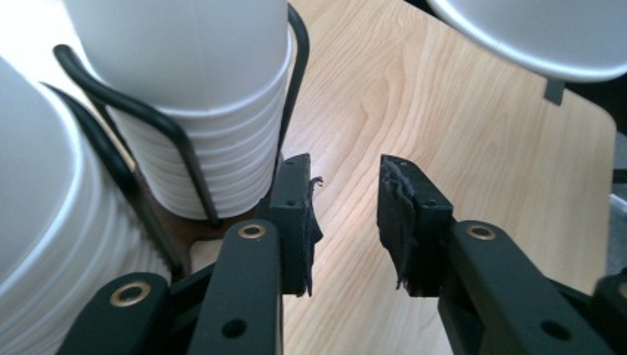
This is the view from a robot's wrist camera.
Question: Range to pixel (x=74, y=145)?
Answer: 91 mm

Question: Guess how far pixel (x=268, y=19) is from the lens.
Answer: 113 mm

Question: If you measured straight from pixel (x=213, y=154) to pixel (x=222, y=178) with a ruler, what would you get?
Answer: 25 mm

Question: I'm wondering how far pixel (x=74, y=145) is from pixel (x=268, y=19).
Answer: 73 mm

